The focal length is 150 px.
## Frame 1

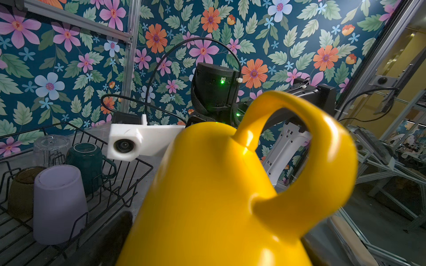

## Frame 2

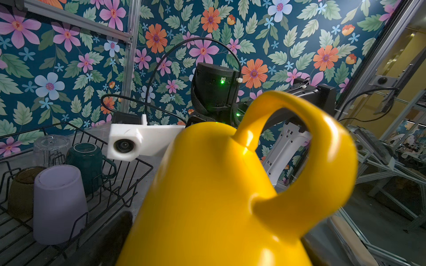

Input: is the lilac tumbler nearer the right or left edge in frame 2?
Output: left
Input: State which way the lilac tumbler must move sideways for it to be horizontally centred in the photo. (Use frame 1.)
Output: right
